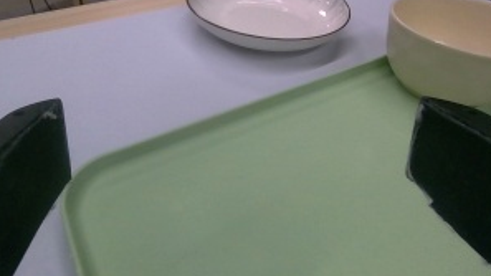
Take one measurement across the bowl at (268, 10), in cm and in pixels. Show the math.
Physical span ≈ 17.1 cm
Edges: (194, 11), (349, 11)
Span in the image = 349 − 194 = 155 px
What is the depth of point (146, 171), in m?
0.239
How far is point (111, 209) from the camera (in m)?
0.217
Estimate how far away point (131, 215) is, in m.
0.214
